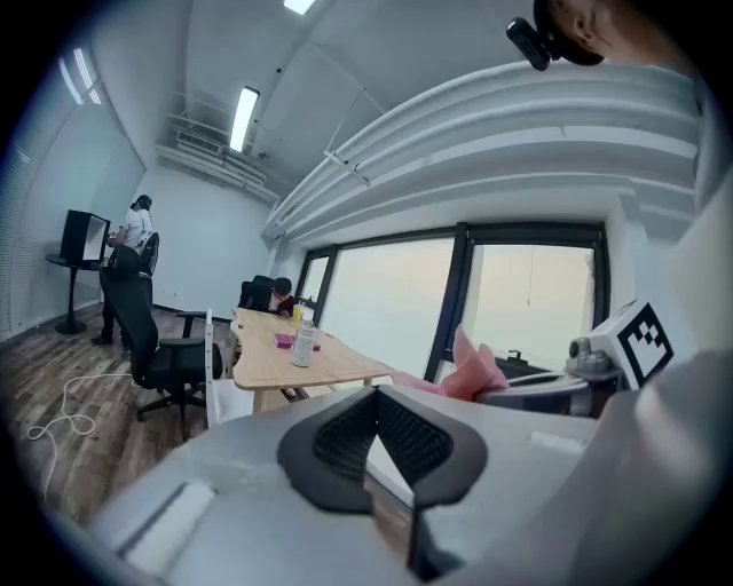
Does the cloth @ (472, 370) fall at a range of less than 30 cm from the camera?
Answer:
Yes
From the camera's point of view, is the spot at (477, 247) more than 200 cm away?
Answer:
No
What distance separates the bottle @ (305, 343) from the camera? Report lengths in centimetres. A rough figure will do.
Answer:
Roughly 66 cm from the viewpoint.
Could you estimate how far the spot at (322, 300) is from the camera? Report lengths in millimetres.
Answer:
The camera is 2185 mm from the spot at (322, 300).
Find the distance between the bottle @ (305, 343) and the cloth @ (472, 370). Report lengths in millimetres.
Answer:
Somewhere around 641 mm.
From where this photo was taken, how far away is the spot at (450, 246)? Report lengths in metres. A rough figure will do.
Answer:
The camera is 1.21 m from the spot at (450, 246).
